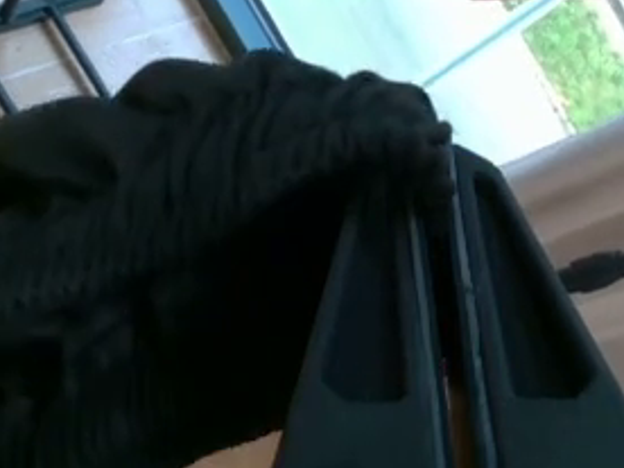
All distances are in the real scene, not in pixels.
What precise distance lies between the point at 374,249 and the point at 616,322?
2.864 feet

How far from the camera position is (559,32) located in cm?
106.2

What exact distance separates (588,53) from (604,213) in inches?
12.19

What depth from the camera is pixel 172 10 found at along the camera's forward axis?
4.829ft

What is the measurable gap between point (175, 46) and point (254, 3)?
19.1 centimetres

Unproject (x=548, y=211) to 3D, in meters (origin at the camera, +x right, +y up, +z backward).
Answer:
(0.294, 0.028, -0.887)

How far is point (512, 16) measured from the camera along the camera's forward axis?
1095 mm

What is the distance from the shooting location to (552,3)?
3.431ft

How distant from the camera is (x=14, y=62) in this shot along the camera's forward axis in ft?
4.19

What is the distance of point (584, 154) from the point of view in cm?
83.0

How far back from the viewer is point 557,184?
2.821 ft

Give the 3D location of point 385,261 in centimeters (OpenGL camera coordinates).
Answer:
(1.1, -0.4, -10.3)

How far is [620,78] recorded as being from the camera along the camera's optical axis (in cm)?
101.9

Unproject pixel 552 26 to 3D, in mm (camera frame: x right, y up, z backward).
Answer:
(363, 313, -1061)

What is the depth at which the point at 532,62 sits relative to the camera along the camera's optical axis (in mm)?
1116

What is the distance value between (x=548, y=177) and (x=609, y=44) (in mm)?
284
